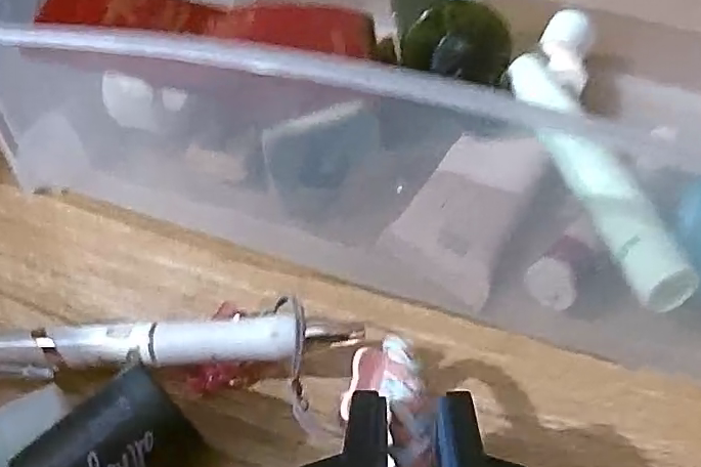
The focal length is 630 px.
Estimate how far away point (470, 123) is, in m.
0.123
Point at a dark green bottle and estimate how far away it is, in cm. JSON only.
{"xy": [450, 32], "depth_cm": 21.0}
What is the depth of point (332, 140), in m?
0.142
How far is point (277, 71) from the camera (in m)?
0.128
